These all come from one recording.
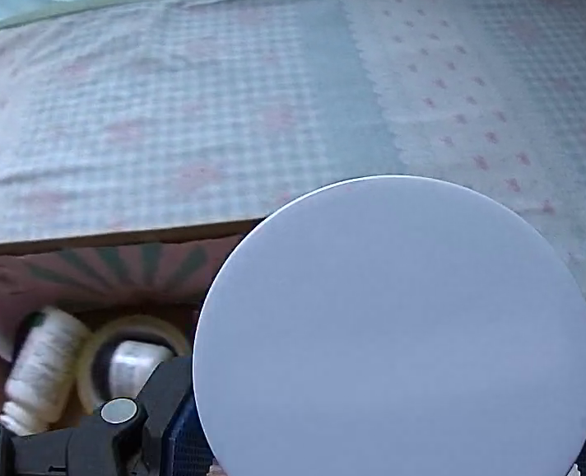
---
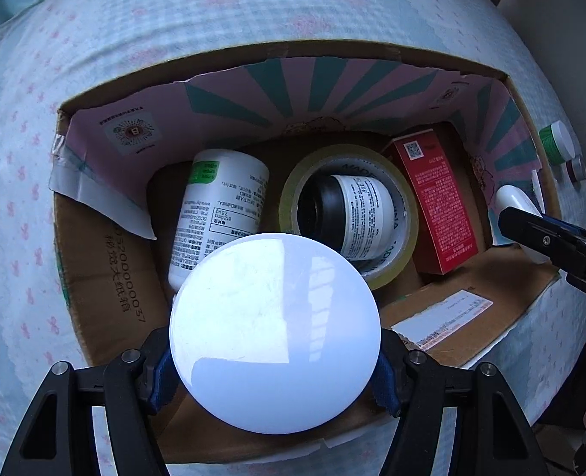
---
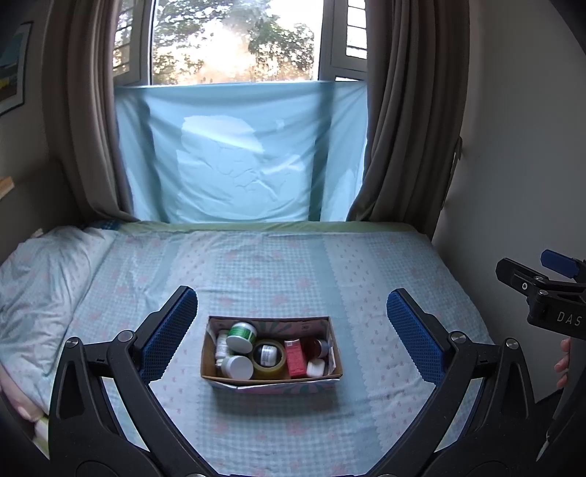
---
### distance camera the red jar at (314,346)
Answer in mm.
519 mm.

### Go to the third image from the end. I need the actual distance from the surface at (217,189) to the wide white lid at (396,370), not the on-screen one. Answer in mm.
423 mm.

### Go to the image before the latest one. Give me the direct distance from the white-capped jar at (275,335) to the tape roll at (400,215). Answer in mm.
129 mm.

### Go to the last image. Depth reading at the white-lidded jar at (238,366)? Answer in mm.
442 mm.

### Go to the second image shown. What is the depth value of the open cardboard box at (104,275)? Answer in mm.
100 mm.

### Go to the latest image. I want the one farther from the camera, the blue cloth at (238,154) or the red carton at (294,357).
The blue cloth.

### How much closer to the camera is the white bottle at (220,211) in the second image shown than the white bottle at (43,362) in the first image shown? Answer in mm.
214 mm.

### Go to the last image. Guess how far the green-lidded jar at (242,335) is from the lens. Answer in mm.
479 mm.

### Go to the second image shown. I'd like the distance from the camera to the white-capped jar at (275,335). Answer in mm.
67 mm.

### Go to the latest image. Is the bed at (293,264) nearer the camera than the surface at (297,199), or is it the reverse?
The bed at (293,264).

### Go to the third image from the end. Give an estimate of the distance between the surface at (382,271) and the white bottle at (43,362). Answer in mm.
355 mm.

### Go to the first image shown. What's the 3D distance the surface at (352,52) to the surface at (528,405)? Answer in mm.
581 mm.

